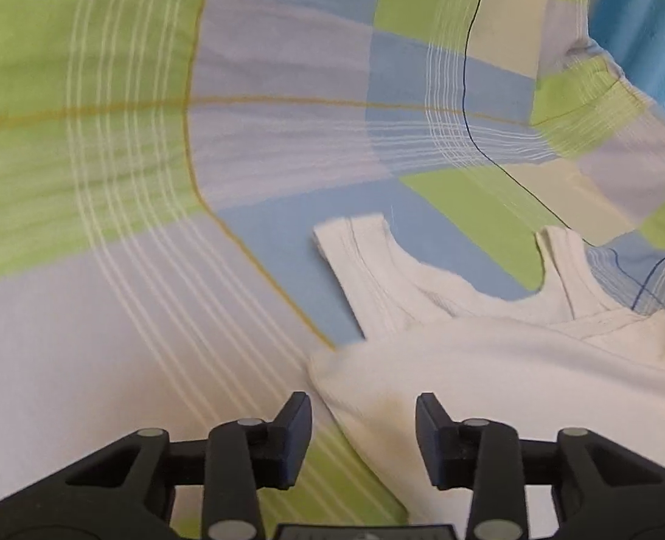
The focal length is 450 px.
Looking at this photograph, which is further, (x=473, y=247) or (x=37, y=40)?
(x=473, y=247)

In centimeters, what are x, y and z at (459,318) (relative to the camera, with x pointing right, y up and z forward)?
(7.0, -2.7, 24.4)

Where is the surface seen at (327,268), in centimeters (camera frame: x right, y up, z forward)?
(-0.3, 0.1, 26.3)

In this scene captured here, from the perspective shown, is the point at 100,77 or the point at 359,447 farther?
the point at 100,77

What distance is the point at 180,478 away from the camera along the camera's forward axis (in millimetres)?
91

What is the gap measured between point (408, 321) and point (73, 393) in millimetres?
168

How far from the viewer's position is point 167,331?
7.76 inches

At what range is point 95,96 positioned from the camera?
8.17 inches

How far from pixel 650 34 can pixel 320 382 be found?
871 mm

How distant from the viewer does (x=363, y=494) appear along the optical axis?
0.17m

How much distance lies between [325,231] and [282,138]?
9.6 cm

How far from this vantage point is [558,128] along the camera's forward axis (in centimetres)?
59.0

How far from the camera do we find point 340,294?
0.25 meters

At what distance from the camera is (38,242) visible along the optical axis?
0.656ft

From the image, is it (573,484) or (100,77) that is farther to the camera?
(100,77)

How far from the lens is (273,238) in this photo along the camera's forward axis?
0.878ft

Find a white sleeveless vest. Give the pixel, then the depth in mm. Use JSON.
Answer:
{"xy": [525, 366], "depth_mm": 231}

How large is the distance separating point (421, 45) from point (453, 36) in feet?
0.20
